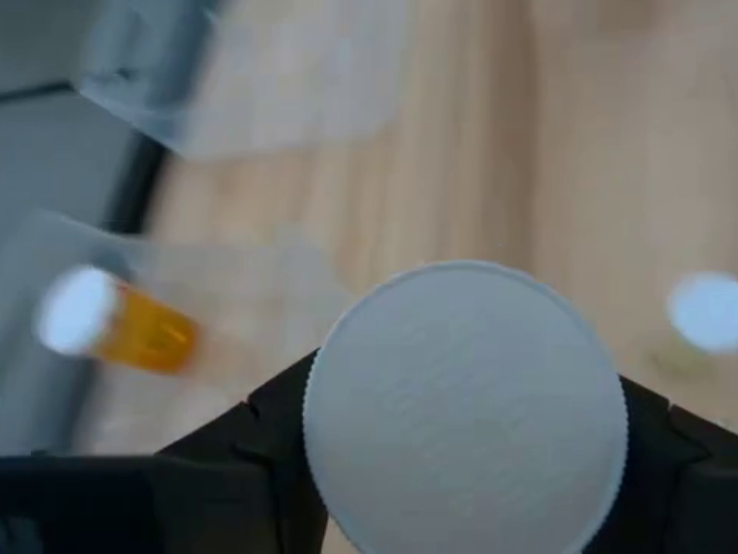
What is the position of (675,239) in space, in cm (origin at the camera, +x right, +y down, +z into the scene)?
(15.1, -1.9, 23.3)

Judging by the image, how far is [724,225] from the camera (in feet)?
0.74

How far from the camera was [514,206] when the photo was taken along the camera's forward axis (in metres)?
0.27

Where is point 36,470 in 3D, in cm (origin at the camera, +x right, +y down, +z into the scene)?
(-2.4, 1.4, 3.7)

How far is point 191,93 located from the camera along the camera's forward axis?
402mm

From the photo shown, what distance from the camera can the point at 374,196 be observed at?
31.1cm

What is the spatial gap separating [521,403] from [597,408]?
1.1cm

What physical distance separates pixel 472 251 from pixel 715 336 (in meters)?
0.13

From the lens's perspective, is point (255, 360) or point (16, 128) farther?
point (16, 128)

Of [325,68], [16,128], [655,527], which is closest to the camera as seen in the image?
[655,527]

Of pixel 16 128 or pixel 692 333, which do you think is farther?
pixel 16 128

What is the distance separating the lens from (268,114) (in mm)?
373

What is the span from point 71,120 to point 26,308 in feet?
7.32

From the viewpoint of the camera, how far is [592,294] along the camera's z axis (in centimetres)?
24.3

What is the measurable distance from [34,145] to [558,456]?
2619 millimetres

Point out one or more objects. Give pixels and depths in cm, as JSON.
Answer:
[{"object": "white cap", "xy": [465, 408], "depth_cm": 7.1}]

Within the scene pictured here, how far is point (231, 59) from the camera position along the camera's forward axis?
0.41 metres

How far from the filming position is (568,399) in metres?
0.07
